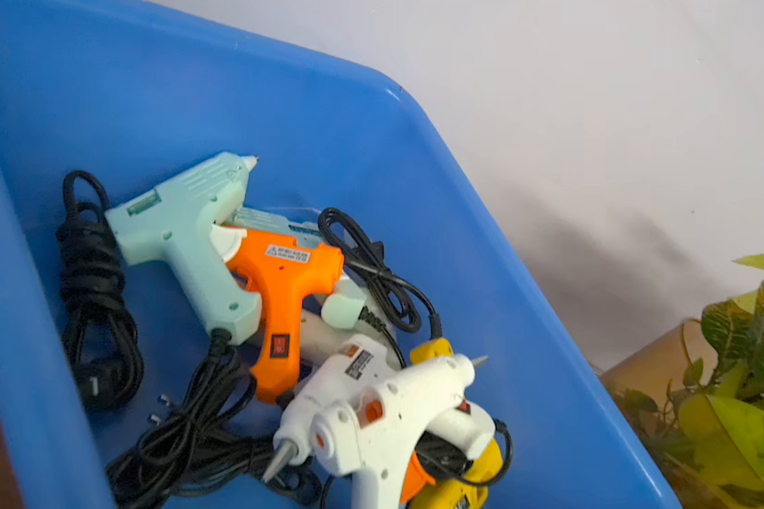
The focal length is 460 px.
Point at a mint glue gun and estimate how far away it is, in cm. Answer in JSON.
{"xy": [166, 223], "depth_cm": 28.0}
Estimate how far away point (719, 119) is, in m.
0.382
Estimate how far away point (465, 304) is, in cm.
35.8
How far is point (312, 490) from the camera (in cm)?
28.2
